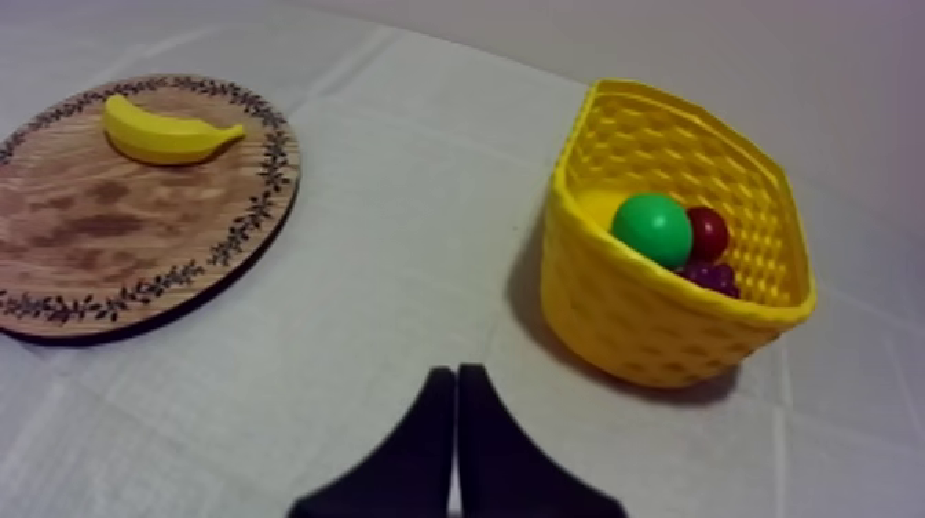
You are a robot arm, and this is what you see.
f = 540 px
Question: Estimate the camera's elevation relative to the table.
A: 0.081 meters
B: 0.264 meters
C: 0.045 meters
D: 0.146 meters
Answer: B

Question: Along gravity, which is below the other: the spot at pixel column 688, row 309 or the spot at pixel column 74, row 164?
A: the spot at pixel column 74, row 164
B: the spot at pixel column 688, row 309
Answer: A

